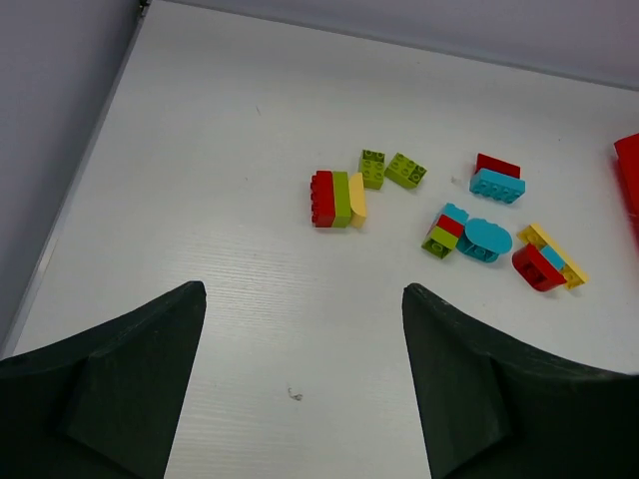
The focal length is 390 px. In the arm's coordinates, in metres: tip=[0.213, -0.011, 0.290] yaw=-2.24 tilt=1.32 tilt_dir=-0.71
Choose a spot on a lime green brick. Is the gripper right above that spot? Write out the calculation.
Lime green brick: pixel (340, 177)
Where the gripper would land: (269, 377)
Error right in the picture ≈ 0.073 m
Error up in the picture ≈ 0.231 m
Picture right, in the arm's axes = (cos(yaw), sin(yaw)) = (cos(-2.24), sin(-2.24)) = (-0.620, -0.784)
Picture up, in the arm's axes = (-sin(yaw), cos(yaw)) = (0.784, -0.620)
Move = error right × picture right + error up × picture up = 0.073 × (-0.620, -0.784) + 0.231 × (0.784, -0.620) = (0.136, -0.200) m
New position = tip + move = (0.213, -0.011) + (0.136, -0.200) = (0.349, -0.211) m
Distance to move = √(0.136² + (-0.200)²) = 0.242 m
Lined up (within 0.02 m)? 0.242 ≥ 0.02, so no
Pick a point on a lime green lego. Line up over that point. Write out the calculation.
Lime green lego: pixel (404, 172)
Where the gripper would land: (269, 377)
Error right in the picture ≈ 0.160 m
Error up in the picture ≈ 0.255 m
Picture right, in the arm's axes = (cos(yaw), sin(yaw)) = (cos(-2.24), sin(-2.24)) = (-0.620, -0.784)
Picture up, in the arm's axes = (-sin(yaw), cos(yaw)) = (0.784, -0.620)
Move = error right × picture right + error up × picture up = 0.160 × (-0.620, -0.784) + 0.255 × (0.784, -0.620) = (0.101, -0.284) m
New position = tip + move = (0.213, -0.011) + (0.101, -0.284) = (0.314, -0.295) m
Distance to move = √(0.101² + (-0.284)²) = 0.301 m
Lined up before moving (within 0.02 m)? 0.301 ≥ 0.02, so no
